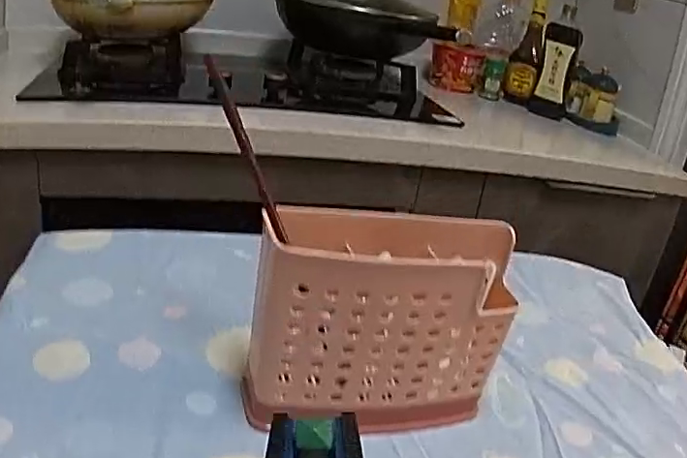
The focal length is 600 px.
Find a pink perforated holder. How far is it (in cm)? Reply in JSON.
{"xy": [380, 344], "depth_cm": 38.6}
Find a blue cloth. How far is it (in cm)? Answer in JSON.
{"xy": [118, 421], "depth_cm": 39.1}
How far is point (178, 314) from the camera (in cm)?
51.3
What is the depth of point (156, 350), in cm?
46.5
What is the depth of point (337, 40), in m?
1.022
